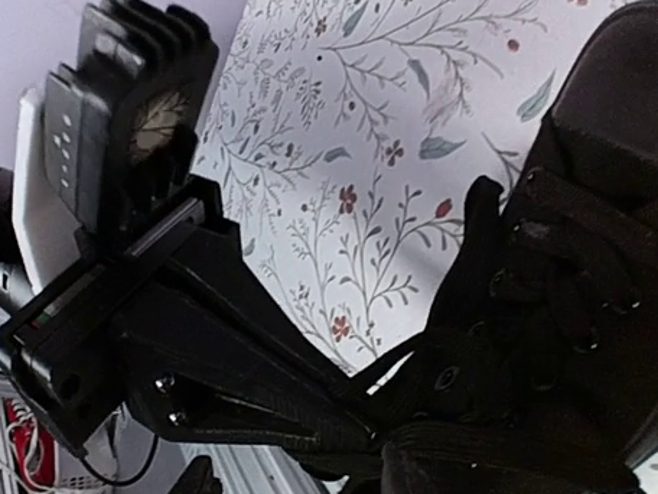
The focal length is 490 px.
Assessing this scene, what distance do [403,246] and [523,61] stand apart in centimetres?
10.9

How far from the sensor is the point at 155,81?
3.49 inches

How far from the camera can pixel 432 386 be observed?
5.41 inches

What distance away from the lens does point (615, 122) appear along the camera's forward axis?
4.52 inches

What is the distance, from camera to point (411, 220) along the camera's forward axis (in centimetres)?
24.8

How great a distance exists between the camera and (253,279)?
148 millimetres

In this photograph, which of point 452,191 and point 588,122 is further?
point 452,191

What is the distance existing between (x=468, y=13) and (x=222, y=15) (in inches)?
18.50

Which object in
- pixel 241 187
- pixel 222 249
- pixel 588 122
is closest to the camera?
pixel 588 122

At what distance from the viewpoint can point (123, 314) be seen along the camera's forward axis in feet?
0.42

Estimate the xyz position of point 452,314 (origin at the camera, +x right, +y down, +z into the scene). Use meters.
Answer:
(0.040, 0.022, 0.156)

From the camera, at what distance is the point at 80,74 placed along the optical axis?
8.1 centimetres

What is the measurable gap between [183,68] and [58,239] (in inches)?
2.78

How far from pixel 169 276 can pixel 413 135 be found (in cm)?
16.4

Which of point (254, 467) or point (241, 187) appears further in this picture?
point (241, 187)

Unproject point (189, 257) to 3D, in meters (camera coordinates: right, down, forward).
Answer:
(-0.042, 0.003, 0.145)

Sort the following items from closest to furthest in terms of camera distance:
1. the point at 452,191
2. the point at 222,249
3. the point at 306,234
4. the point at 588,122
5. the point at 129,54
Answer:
1. the point at 129,54
2. the point at 588,122
3. the point at 222,249
4. the point at 452,191
5. the point at 306,234

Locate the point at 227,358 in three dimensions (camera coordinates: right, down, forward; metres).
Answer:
(-0.028, 0.031, 0.131)

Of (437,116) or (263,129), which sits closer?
(437,116)

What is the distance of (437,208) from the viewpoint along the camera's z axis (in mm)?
234

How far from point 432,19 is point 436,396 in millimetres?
211

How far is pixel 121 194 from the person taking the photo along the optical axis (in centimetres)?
10.6

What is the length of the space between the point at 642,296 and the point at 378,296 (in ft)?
0.52
